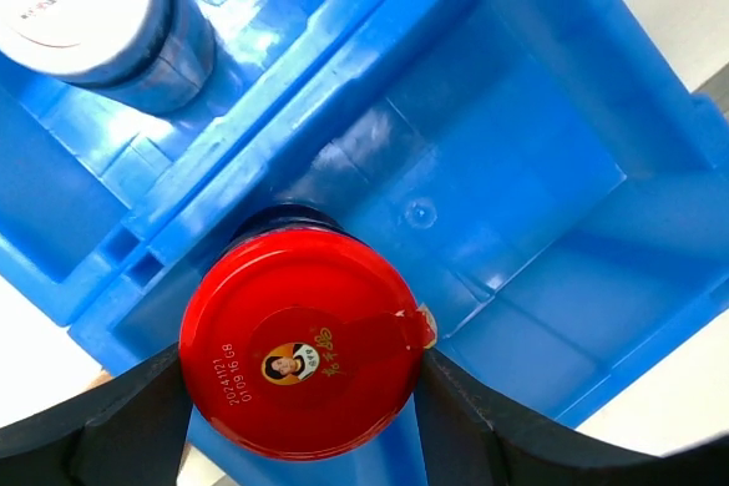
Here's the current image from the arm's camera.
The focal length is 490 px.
With the gripper as reference, the blue bin located at (57, 181) sits to the left.
The approach-axis offset between the TCP and the blue bin located at (57, 181) is 10 cm.
